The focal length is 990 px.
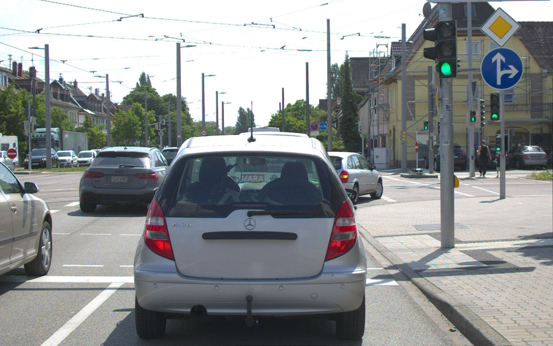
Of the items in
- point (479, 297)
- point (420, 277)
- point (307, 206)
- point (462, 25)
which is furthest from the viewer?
point (462, 25)

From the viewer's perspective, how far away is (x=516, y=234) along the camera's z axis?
51.6 ft

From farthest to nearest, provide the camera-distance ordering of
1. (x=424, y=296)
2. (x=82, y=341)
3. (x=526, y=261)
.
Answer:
(x=526, y=261)
(x=424, y=296)
(x=82, y=341)

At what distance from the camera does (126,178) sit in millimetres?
20948

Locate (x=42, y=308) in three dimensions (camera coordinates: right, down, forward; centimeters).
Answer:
(-211, 126, 896)

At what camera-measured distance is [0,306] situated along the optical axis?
9093 mm

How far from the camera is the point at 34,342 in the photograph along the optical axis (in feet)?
24.4

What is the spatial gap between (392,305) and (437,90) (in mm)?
50239

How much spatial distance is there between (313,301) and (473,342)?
161cm

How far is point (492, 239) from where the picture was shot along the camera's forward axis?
14938 millimetres

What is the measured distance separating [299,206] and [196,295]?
94cm

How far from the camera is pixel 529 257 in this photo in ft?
41.4

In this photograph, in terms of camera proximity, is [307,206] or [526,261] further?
[526,261]

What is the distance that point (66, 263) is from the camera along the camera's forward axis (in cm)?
1233

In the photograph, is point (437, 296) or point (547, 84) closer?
point (437, 296)

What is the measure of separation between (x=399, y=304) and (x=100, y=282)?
3.30 metres

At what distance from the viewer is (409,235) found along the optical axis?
16.5 metres

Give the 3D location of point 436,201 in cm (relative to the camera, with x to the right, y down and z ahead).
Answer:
(437, 87, 2662)

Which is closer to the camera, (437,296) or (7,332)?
(7,332)

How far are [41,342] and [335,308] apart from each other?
229 centimetres

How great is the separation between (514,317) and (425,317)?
3.31 feet

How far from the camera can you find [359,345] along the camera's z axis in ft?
23.3

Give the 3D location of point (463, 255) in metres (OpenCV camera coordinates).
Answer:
(2.52, 1.13, 13.17)
